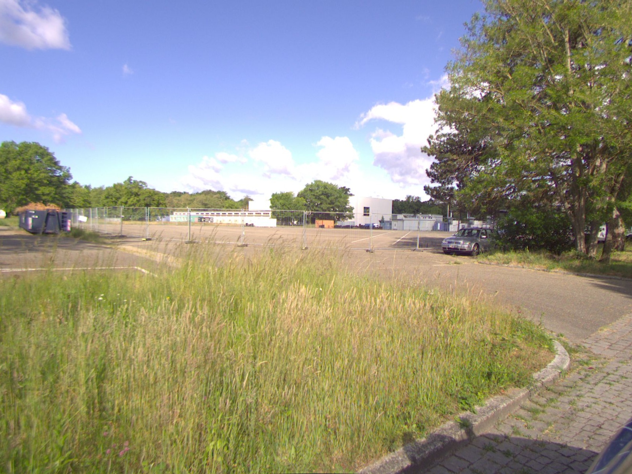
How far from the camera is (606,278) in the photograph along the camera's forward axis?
40.5 feet

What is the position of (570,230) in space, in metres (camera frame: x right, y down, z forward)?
(11.32, -0.27, 17.33)

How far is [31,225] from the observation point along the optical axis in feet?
83.5

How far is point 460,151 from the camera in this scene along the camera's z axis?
24352 mm

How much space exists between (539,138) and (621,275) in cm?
655

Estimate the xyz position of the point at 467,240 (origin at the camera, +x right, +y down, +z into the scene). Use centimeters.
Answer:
(761, 15, 1960)

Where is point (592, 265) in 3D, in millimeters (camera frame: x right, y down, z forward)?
(9869, 977, 13915)

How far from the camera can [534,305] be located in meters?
7.64

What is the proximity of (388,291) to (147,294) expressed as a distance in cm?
361

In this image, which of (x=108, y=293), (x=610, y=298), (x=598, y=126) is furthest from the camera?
(x=598, y=126)

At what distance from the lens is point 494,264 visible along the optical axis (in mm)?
15911

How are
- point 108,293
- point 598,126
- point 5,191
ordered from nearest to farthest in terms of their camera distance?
point 108,293
point 598,126
point 5,191

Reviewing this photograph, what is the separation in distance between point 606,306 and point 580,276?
17.5ft

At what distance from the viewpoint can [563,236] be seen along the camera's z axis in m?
17.1

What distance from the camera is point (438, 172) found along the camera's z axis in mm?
27467

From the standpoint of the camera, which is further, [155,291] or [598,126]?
[598,126]

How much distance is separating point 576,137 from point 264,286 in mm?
13157

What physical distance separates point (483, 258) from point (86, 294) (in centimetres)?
1630

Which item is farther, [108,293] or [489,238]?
[489,238]

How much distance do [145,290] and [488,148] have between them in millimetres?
21659

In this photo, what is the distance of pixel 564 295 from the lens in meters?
8.72

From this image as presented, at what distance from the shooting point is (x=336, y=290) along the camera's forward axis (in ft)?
20.9

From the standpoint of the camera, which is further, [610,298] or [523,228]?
[523,228]
